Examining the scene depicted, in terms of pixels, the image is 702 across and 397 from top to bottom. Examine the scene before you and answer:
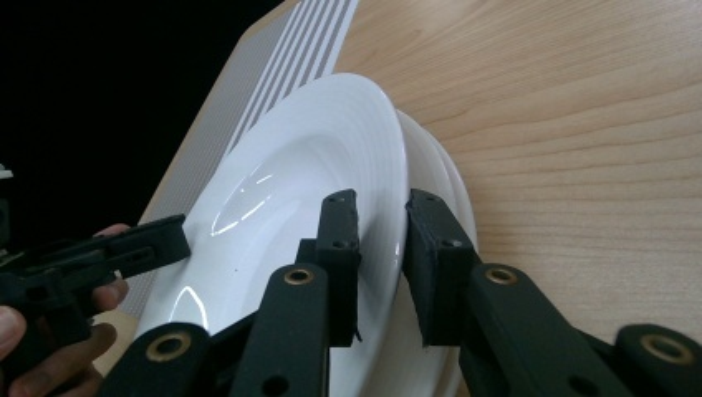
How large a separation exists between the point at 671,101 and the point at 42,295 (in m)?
0.294

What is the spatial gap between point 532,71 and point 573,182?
0.070m

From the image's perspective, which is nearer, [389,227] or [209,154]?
[389,227]

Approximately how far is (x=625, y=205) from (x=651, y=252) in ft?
0.061

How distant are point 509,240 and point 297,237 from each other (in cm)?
10.7

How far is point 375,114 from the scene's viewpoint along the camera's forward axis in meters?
0.132

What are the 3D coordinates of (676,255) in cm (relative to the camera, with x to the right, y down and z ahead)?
(10.1, 1.8, 11.1)

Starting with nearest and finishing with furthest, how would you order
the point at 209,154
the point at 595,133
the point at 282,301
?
the point at 282,301 → the point at 595,133 → the point at 209,154

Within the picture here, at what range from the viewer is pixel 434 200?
9.2 centimetres

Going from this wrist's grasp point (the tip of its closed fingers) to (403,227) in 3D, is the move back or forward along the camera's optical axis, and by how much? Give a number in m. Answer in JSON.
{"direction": "back", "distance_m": 0.024}

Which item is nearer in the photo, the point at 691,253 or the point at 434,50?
the point at 691,253

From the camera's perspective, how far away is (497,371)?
6.5 centimetres

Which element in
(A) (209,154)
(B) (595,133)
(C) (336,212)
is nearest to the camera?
(C) (336,212)

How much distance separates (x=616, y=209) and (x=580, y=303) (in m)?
0.037

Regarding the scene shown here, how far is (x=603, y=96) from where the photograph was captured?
15.1 centimetres

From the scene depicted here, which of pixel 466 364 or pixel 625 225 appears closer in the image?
pixel 466 364

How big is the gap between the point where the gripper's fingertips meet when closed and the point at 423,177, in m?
0.024

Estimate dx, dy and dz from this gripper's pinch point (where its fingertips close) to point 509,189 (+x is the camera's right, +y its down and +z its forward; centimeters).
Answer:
(6.1, -1.0, 4.6)

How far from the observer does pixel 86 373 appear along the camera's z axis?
0.705 ft

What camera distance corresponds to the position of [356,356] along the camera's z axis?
0.082 meters

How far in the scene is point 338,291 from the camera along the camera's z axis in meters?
0.076

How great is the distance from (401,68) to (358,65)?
5.6cm

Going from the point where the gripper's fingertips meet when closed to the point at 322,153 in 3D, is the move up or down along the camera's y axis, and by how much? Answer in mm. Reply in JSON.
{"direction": "up", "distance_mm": 30}

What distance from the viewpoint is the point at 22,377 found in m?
0.186

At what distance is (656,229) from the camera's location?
0.117 m

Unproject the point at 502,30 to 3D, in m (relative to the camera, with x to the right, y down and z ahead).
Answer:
(0.090, -0.099, 0.211)

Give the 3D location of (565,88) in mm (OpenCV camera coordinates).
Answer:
(99, -51, 165)
